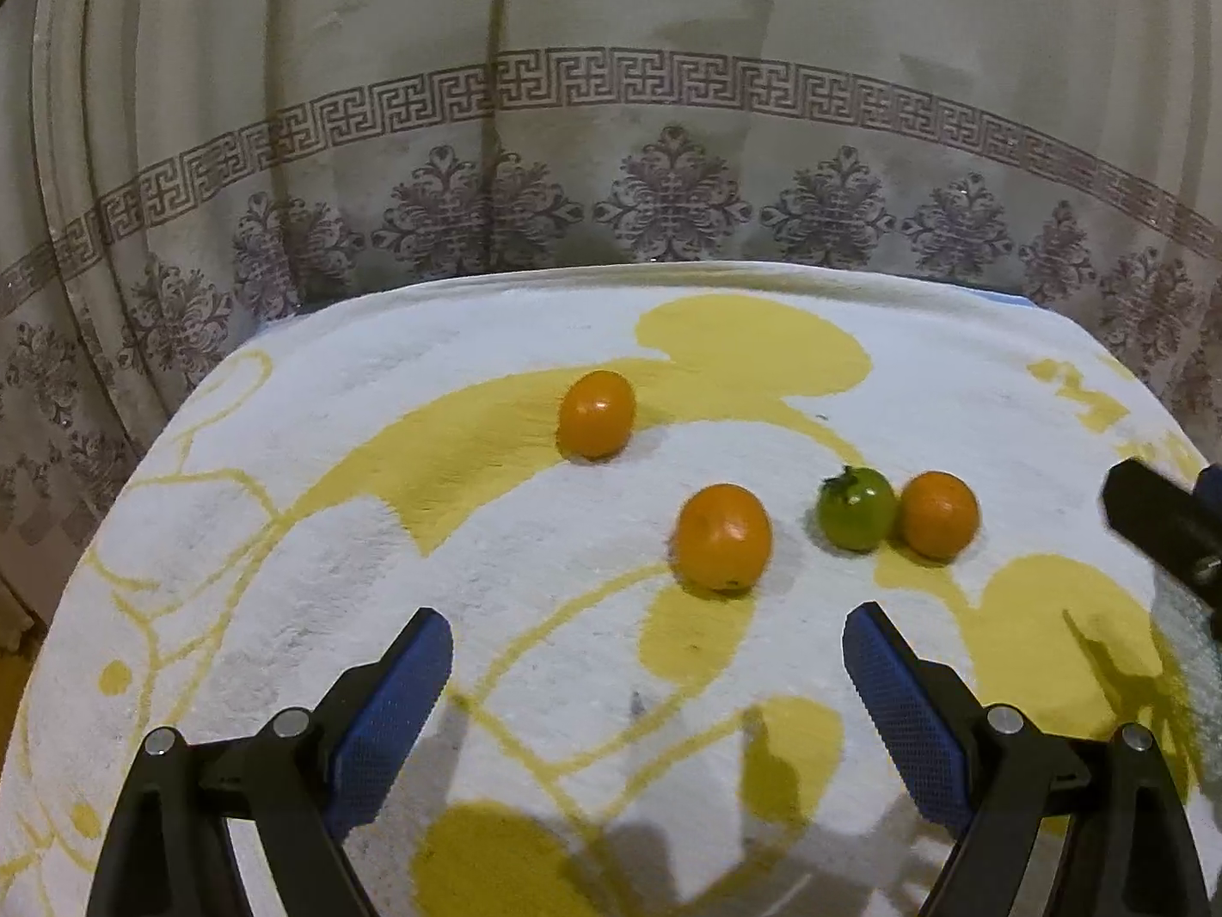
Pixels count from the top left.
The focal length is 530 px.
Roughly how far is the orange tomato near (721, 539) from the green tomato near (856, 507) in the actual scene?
Somewhere around 6.0 centimeters.
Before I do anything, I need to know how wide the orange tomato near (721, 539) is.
Roughly 3.6 centimeters.
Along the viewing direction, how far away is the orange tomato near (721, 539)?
Close to 18.7 centimeters.
